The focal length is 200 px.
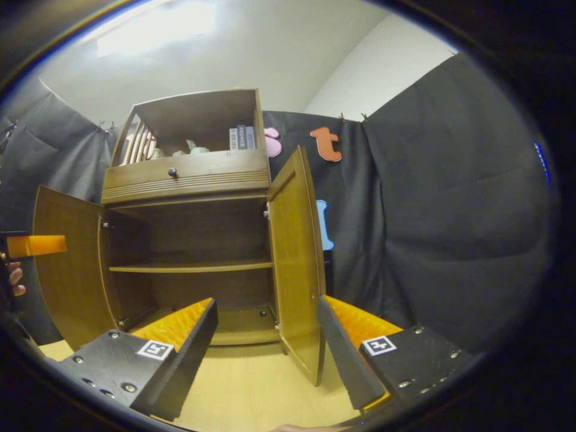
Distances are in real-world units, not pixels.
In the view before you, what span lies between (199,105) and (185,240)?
29.31 inches

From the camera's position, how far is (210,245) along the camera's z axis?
0.790m

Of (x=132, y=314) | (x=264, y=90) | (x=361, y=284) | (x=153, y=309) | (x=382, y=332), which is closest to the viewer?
(x=382, y=332)

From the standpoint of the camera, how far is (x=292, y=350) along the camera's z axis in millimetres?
408

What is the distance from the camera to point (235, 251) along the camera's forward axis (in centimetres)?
81.1

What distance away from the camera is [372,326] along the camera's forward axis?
3.81 inches

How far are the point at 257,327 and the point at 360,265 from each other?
0.660 meters

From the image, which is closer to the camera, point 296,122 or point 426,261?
point 426,261

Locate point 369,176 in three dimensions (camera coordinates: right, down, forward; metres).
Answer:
(0.529, -0.288, 1.129)

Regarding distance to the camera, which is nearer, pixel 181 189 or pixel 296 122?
pixel 181 189

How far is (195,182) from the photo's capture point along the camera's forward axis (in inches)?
20.14

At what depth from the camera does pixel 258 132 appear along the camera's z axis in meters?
0.674

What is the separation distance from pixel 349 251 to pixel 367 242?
12.8 cm

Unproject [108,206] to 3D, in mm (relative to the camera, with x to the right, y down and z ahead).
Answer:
(-585, -44, 423)

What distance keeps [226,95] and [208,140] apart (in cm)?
34.6

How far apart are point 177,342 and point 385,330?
0.125 m

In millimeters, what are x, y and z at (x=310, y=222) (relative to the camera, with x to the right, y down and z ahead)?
(34, 12, 290)

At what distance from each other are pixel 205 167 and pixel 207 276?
576 mm

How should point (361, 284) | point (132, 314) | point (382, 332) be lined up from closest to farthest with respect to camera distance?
point (382, 332) → point (132, 314) → point (361, 284)

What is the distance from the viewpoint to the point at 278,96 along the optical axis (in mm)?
2369

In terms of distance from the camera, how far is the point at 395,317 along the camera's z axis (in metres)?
0.858

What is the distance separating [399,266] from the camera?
91.0cm

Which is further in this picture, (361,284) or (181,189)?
(361,284)
